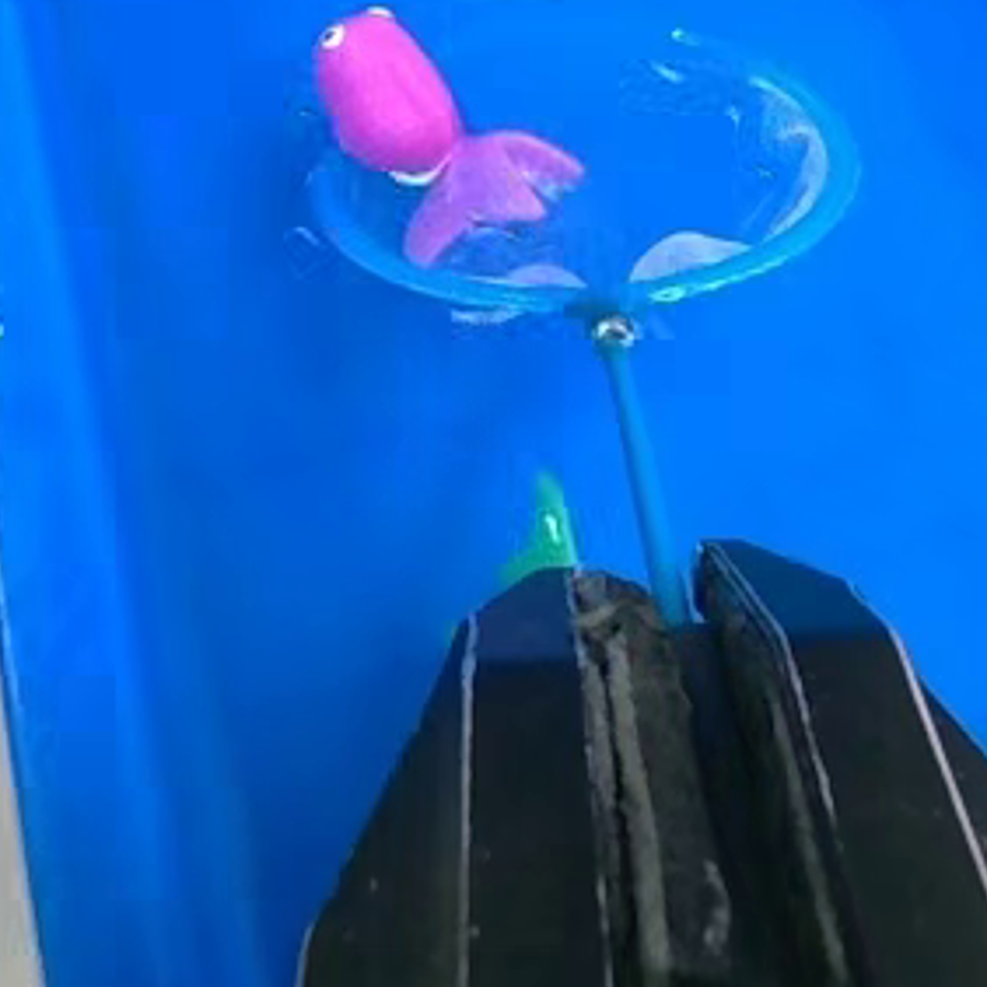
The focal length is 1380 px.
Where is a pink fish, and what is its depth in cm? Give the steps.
Pixel: (400, 106)
Opposite edges: (317, 70), (509, 222)
Size in the image = sqrt((509 - 317)^2 + (222 - 70)^2) = 245 px
True size: about 3.3 cm
Distance = focal length * true size / size in the image = 1380 * 3.3 / 245 = 18.6 cm
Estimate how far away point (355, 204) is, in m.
0.182
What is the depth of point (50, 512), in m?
0.117
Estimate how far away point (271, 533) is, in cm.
17.5
